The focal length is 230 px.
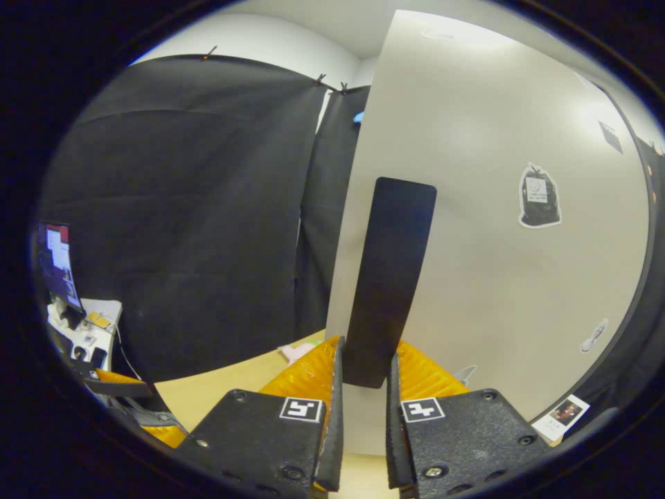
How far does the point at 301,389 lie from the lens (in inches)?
3.19

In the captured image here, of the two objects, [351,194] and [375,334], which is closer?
[375,334]

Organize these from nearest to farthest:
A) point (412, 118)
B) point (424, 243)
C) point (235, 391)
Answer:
point (235, 391) → point (424, 243) → point (412, 118)

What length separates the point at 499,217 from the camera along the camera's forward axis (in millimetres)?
112

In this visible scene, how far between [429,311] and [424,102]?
18.4cm

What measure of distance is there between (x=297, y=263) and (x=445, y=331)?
71.8 centimetres

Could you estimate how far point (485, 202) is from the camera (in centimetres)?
11.5

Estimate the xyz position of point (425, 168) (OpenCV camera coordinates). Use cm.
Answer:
(6.1, -6.3, 13.1)

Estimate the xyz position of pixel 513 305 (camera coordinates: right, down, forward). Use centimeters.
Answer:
(11.8, 4.2, 10.5)

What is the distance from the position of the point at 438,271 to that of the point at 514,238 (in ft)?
0.20

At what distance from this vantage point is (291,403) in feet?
0.21

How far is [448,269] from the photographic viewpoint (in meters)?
0.13

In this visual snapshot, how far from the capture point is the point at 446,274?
0.424 ft

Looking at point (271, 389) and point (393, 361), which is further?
point (393, 361)

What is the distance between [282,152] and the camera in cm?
72.2

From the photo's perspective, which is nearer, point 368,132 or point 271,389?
point 271,389

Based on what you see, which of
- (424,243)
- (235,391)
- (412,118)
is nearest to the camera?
(235,391)

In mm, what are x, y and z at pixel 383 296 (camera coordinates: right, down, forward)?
(27, 29, 114)

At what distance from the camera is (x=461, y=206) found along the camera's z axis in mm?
122

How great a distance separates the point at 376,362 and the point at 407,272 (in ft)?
0.22

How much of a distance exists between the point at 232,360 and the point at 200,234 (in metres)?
0.55

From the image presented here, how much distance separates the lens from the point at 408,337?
14.2 centimetres

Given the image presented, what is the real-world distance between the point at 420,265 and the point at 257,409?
0.11 m
